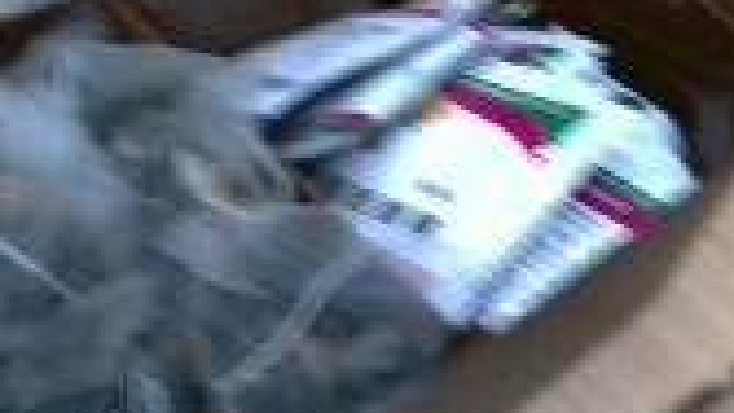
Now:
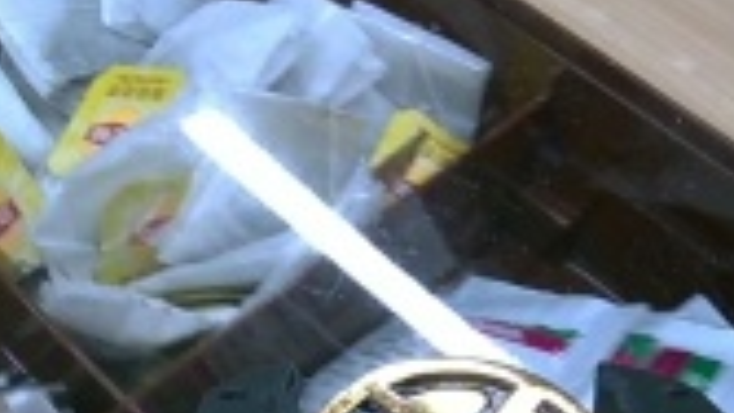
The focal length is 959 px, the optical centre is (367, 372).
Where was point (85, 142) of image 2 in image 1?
out of view
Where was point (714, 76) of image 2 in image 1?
out of view
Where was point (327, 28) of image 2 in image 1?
out of view
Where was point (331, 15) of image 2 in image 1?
out of view
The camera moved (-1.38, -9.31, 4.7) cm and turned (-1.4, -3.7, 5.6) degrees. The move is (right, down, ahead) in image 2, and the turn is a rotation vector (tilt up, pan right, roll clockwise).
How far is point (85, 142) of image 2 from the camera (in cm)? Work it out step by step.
In image 1: out of view, so can't triangulate
Estimated depth ≈ 21.6 cm
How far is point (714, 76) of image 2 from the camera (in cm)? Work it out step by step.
In image 1: out of view, so can't triangulate
Estimated depth ≈ 30.6 cm
